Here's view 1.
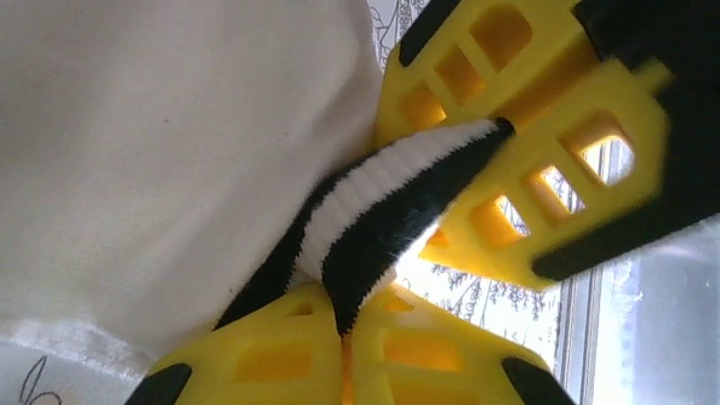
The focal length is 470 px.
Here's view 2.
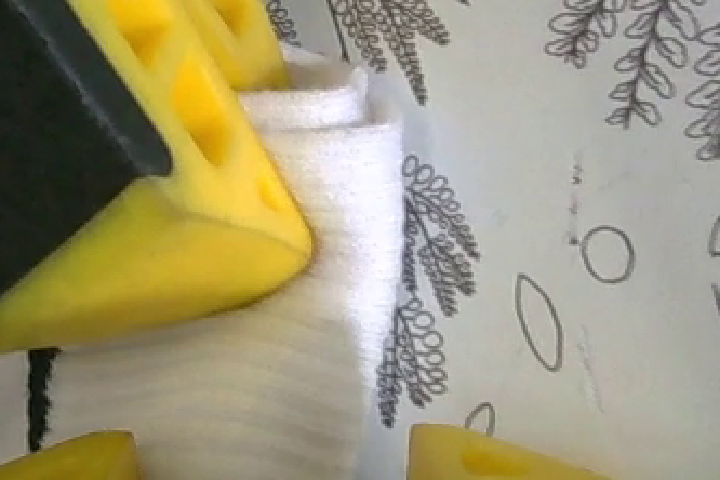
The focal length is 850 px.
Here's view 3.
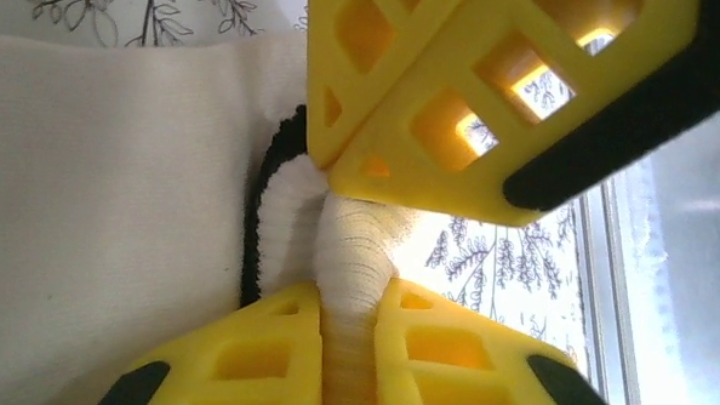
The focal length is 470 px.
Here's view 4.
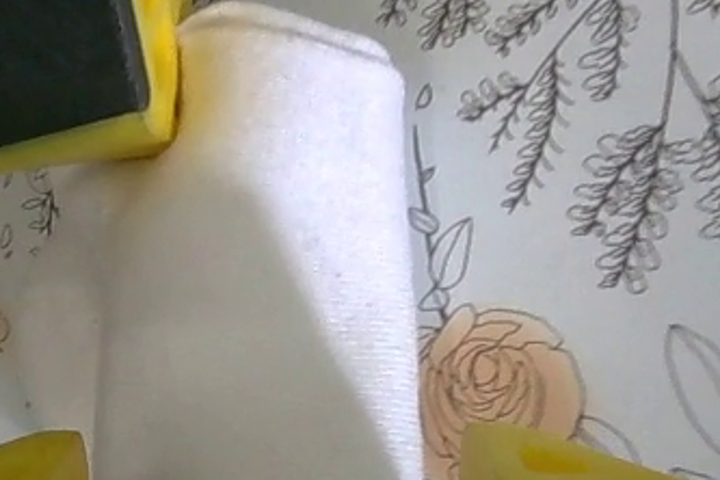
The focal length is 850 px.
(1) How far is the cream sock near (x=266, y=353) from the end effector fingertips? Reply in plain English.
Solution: The gap is 0.02m.
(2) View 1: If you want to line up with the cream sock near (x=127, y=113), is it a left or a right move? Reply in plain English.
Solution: Going by the photo, left.
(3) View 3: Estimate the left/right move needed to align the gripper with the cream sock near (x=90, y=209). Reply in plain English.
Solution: It's 0.05m to the left.
